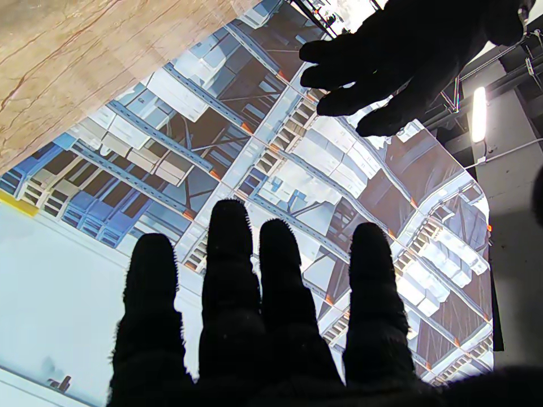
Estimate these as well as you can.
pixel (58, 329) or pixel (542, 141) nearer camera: Pixel (58, 329).
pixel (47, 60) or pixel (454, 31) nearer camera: Pixel (454, 31).
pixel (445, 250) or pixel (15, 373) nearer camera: Pixel (15, 373).
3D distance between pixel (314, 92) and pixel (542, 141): 3.396 metres.
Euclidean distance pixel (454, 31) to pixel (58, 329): 0.522 metres.
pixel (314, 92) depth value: 0.831 metres.
